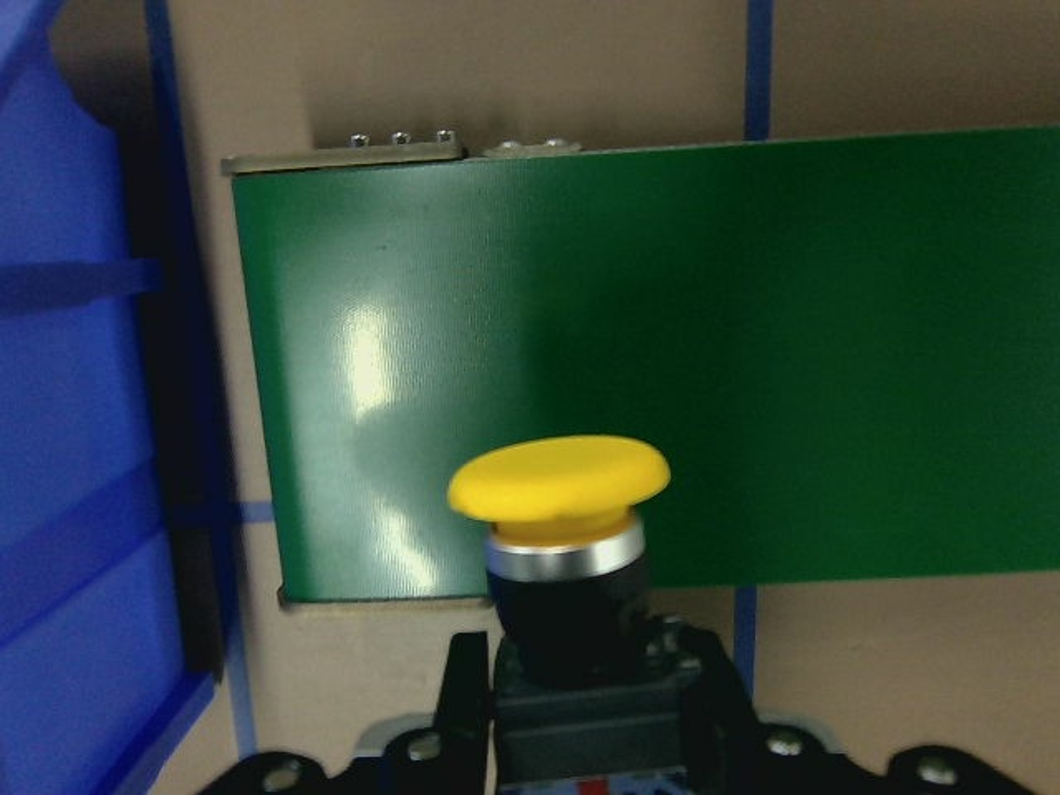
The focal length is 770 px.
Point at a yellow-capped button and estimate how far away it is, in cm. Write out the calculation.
Position in the image: (565, 489)
Edge pixels: (449, 495), (664, 486)
Apparent span = sqrt((664 - 449)^2 + (495 - 486)^2) = 215 px
Real span: about 4.2 cm
Depth = focal length * real span / apparent span = 770 * 4.2 / 215 = 15.0 cm
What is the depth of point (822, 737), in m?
0.112
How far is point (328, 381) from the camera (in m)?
0.265
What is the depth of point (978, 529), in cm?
27.0
